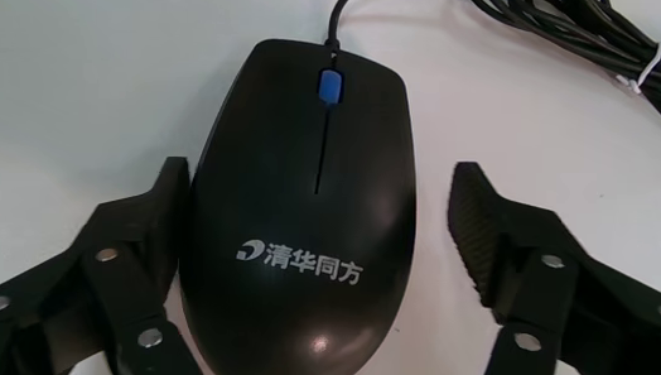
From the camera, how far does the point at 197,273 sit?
12.9 centimetres

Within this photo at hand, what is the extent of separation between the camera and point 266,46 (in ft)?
0.53

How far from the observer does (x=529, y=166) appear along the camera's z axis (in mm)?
194

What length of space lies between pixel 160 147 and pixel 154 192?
0.119ft

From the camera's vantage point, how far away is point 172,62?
0.572ft

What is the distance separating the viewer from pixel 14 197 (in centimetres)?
14.6

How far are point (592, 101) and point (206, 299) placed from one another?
0.16 metres

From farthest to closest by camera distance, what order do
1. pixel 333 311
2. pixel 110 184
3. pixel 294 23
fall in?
pixel 294 23 → pixel 110 184 → pixel 333 311

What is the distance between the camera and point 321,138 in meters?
0.14

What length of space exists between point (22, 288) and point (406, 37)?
0.15 metres

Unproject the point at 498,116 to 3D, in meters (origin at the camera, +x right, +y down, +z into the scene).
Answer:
(0.059, -0.025, 0.199)

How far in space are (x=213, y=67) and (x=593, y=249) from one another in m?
0.14

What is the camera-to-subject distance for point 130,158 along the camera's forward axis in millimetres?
159

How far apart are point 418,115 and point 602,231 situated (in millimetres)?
72

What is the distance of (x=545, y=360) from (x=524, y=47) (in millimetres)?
156

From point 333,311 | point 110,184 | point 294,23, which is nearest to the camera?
point 333,311

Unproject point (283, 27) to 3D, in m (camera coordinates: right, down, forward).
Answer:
(-0.017, -0.056, 0.190)

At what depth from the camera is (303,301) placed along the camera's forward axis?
4.83 inches

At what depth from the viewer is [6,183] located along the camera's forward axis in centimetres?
14.7

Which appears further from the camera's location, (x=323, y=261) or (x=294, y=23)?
(x=294, y=23)

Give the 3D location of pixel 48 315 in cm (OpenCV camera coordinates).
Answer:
(-5.0, 2.2, 9.4)

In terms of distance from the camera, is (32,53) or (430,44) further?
(430,44)

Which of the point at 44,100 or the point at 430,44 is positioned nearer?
the point at 44,100
